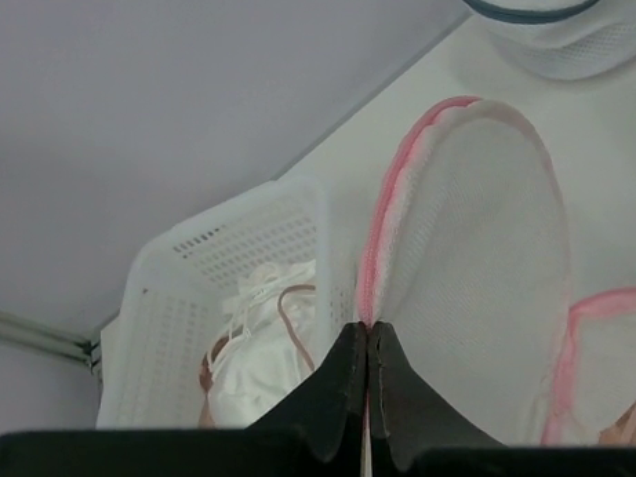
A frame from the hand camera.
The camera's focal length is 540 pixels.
<question>What is the true 3D distance from the spot at (269,378) to the spot at (305,400)?</question>
<answer>Roughly 0.343 metres.</answer>
<question>What's the length of the vector from the spot at (140,313) to the spot at (152,366)?</question>
<answer>Roughly 0.057 metres.</answer>
<question>Does the camera see the spot at (302,133) at a greater distance than the spot at (305,400)?</question>
<answer>Yes.</answer>
<question>How far does the camera sit from the spot at (277,68)?</question>
<answer>Roughly 0.621 metres.</answer>
